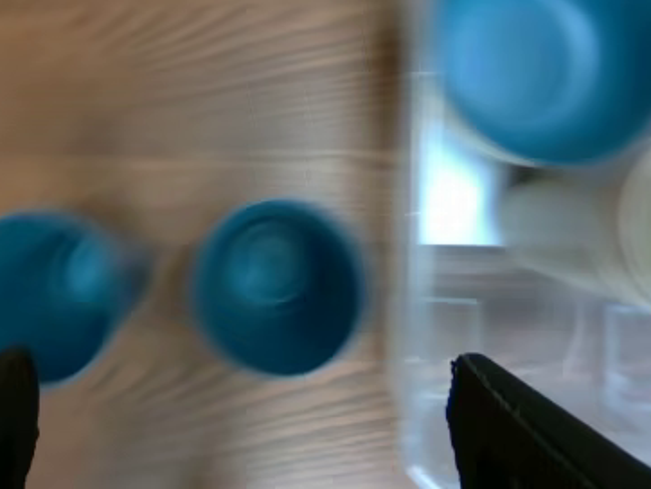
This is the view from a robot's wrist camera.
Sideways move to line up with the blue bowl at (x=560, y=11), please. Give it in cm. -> Right 23.1 centimeters
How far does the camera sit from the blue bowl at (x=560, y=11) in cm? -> Around 43.1 centimeters
